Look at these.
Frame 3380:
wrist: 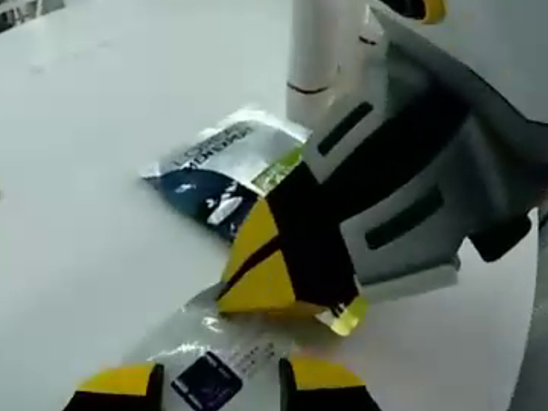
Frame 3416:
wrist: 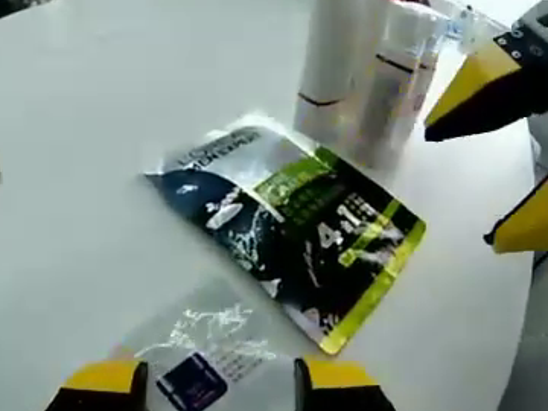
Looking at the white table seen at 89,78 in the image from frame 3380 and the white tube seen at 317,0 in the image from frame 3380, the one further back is the white table.
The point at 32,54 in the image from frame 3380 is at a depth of 39 cm.
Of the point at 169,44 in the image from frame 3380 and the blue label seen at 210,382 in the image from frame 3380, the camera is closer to the blue label seen at 210,382 in the image from frame 3380.
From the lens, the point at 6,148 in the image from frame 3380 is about 21 cm away.
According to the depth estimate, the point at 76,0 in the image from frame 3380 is 188 cm from the camera.
